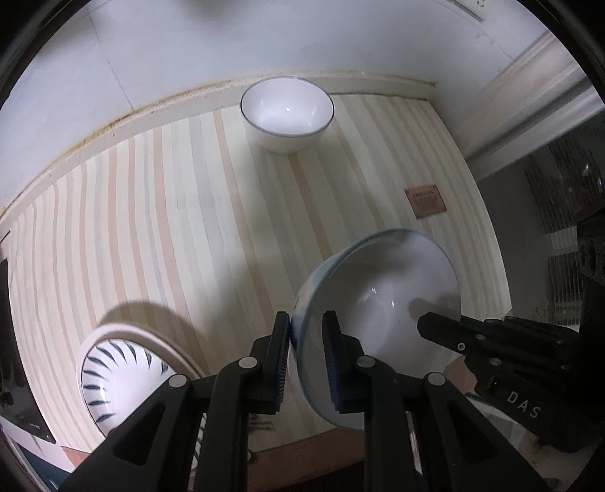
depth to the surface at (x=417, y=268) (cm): 13
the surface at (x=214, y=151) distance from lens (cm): 26
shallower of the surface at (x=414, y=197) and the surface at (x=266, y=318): surface at (x=266, y=318)
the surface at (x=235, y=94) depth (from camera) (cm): 26
